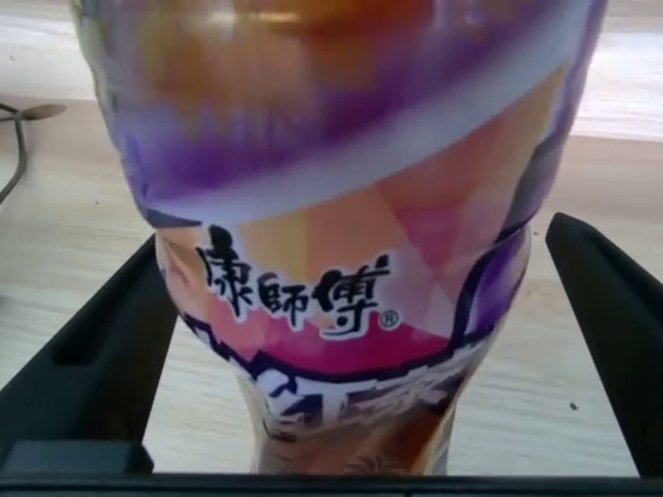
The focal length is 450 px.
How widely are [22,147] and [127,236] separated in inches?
8.21

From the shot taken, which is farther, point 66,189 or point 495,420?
point 66,189

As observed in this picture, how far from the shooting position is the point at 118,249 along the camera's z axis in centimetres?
32.2

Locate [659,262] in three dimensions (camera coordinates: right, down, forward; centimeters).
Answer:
(21.6, 1.0, 29.0)

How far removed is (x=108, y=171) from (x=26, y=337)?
195 mm

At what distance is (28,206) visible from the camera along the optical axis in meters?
0.370

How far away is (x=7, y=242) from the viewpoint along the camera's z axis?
1.096 feet

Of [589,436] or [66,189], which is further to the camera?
[66,189]

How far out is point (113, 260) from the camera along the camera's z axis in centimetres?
31.2

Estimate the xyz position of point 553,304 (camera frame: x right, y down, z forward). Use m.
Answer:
(0.132, 0.034, 0.266)

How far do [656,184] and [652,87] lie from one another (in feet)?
0.301

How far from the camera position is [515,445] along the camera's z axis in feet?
0.660

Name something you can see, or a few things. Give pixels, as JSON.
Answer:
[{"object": "bottle", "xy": [344, 164]}]

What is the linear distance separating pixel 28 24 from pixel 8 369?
0.351 metres

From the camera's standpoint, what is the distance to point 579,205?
1.120 feet

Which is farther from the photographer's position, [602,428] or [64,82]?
[64,82]

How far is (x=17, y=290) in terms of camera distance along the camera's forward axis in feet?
0.956

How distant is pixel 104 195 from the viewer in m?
0.380
